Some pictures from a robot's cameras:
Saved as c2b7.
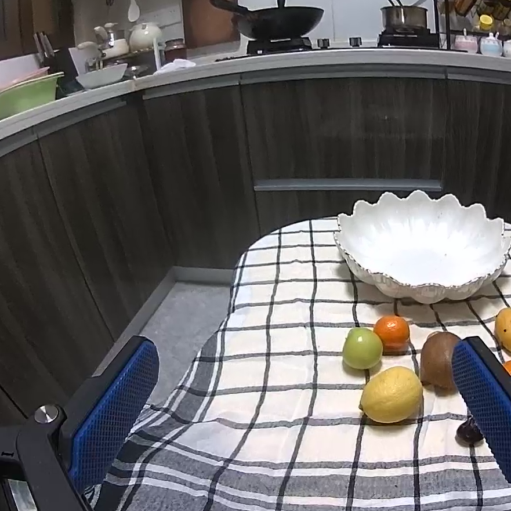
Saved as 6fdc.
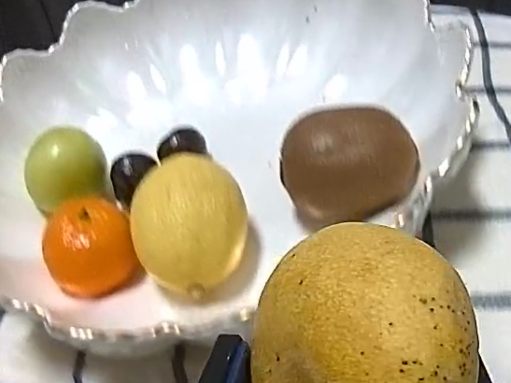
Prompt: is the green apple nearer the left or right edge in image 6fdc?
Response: Left.

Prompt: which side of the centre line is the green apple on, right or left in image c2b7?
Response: Right.

